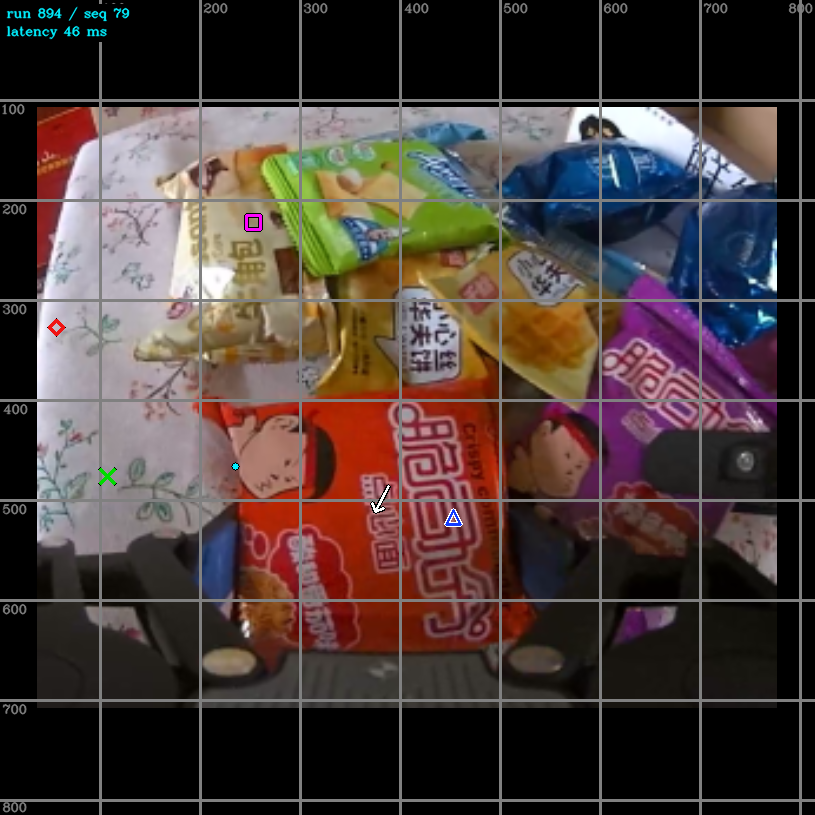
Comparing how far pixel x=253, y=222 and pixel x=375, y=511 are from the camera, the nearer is pixel x=375, y=511.
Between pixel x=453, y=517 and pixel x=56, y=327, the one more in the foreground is pixel x=453, y=517.
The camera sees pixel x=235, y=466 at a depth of 6.8 inches.
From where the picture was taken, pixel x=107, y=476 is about 6.6 inches away.
